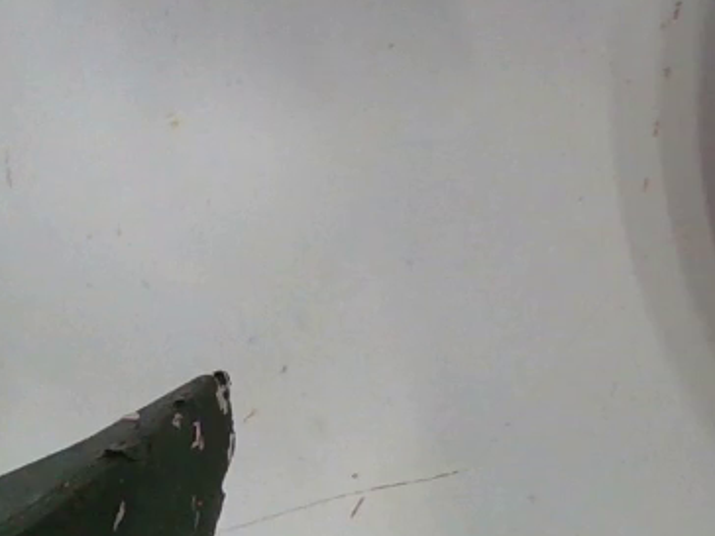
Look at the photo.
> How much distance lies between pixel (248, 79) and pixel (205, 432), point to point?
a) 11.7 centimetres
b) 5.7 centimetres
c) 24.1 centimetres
a
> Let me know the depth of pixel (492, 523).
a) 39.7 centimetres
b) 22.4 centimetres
b
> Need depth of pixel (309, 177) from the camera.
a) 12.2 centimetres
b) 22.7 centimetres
b
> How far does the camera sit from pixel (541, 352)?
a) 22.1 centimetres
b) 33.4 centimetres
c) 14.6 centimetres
a
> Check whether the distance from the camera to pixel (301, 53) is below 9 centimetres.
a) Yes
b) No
b
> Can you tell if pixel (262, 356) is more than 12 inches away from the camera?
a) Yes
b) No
b
